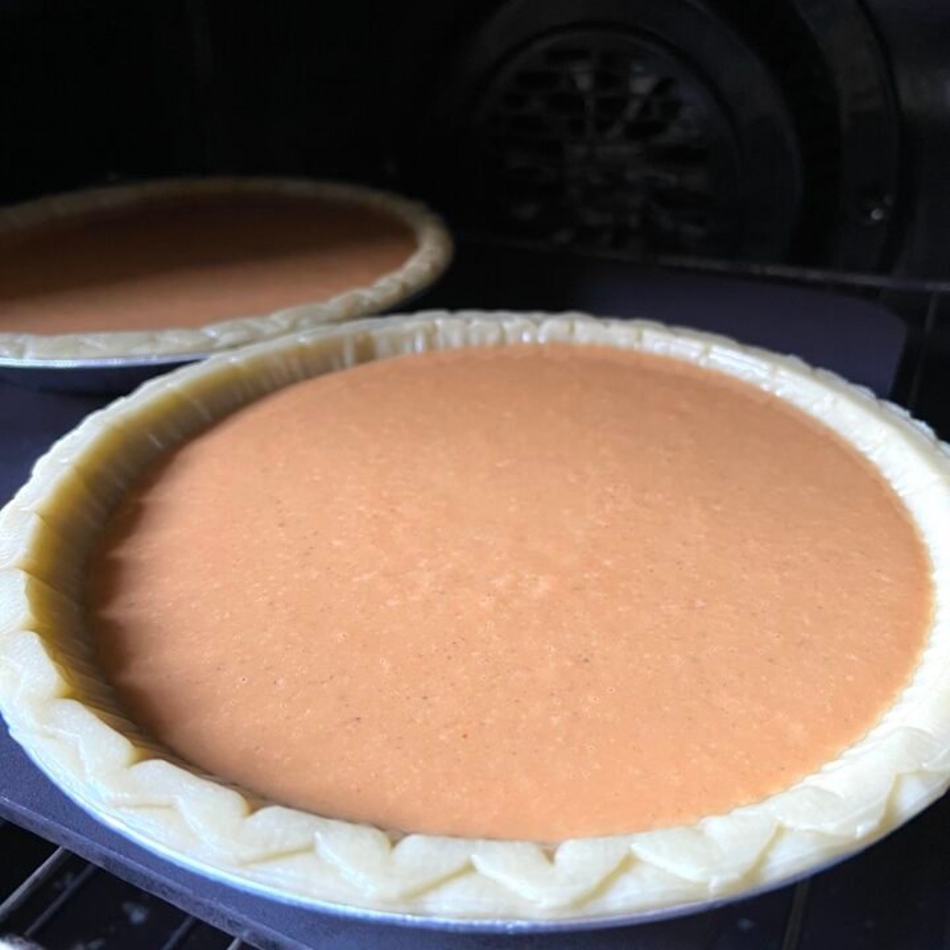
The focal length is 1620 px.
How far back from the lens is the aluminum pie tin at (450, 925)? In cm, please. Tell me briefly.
Approximately 37.0 cm.
